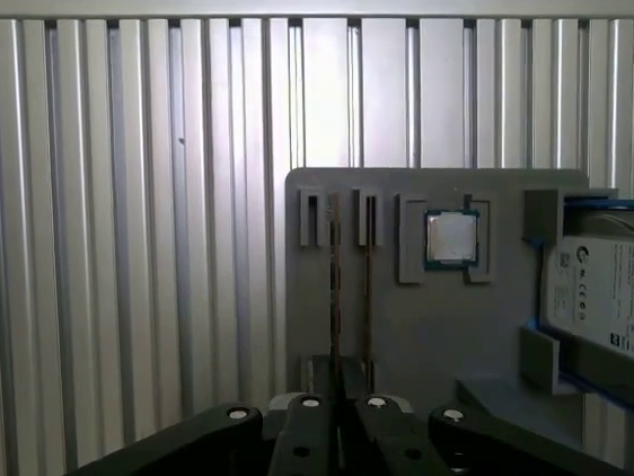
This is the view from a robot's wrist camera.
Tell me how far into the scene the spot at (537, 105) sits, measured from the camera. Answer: Approximately 12.1 inches
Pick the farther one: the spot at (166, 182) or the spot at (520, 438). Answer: The spot at (166, 182)
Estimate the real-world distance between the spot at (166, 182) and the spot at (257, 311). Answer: Approximately 4.2 inches
